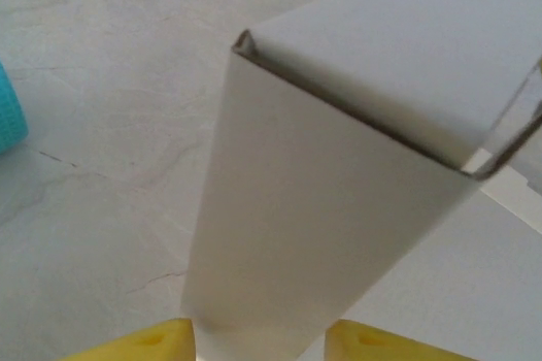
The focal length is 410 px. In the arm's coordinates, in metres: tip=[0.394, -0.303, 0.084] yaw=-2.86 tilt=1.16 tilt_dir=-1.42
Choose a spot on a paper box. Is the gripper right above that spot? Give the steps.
Paper box: pixel (364, 95)
Where the gripper would land: (260, 342)
Error right in the picture ≈ -0.008 m, ignoring height (the point only appears right of the landing spot because of the viewpoint)
Error up in the picture ≈ 0.005 m
Picture right, in the arm's axes = (cos(yaw), sin(yaw)) = (cos(-2.86), sin(-2.86)) = (-0.961, -0.278)
Picture up, in the arm's axes = (-sin(yaw), cos(yaw)) = (0.278, -0.961)
Move = error right × picture right + error up × picture up = -0.008 × (-0.961, -0.278) + 0.005 × (0.278, -0.961) = (0.009, -0.003) m
New position = tip + move = (0.394, -0.303) + (0.009, -0.003) = (0.403, -0.306) m
Distance to move = √(0.009² + (-0.003)²) = 0.009 m
Lined up (within 0.02 m)? 0.009 < 0.02, so yes
